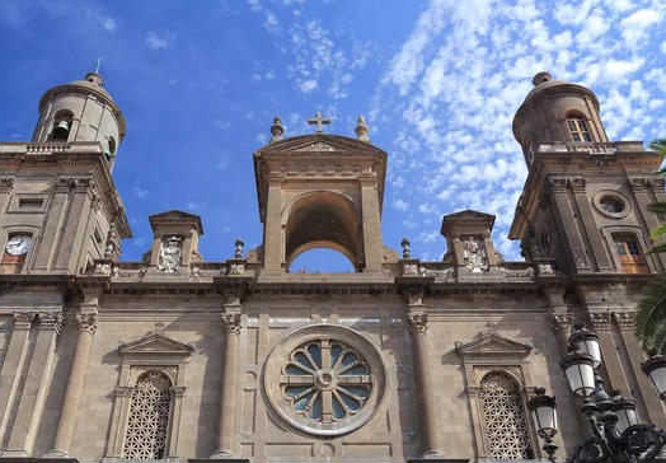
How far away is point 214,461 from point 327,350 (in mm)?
5378

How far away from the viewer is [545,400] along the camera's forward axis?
40.0 feet

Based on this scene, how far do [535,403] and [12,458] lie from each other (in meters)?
14.1

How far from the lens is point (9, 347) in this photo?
68.6ft

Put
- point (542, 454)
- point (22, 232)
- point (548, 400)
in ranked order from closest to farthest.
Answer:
point (548, 400) < point (542, 454) < point (22, 232)

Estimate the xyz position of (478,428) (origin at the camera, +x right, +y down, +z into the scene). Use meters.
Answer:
(4.36, 5.90, 20.25)

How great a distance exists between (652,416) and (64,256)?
1972 cm

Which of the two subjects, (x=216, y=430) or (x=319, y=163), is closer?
(x=216, y=430)

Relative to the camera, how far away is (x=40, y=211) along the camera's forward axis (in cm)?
2485

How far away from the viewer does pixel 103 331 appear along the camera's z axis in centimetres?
2198

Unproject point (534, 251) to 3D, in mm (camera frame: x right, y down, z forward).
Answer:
(7320, 720, 24694)

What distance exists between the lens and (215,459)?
18.3 m

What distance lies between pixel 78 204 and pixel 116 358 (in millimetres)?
6748

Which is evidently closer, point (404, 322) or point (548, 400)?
point (548, 400)

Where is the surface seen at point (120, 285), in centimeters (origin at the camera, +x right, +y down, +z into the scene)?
(-725, 184, 2277)

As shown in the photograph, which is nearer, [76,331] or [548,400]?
[548,400]

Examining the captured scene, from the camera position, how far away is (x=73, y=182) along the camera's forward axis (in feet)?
83.9

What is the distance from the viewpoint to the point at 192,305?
22.7 metres

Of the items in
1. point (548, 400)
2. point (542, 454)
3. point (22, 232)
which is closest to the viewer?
point (548, 400)

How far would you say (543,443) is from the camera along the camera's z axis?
19909 millimetres

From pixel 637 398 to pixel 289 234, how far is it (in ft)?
45.5

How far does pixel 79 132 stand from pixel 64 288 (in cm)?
849

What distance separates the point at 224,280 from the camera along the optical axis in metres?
22.4
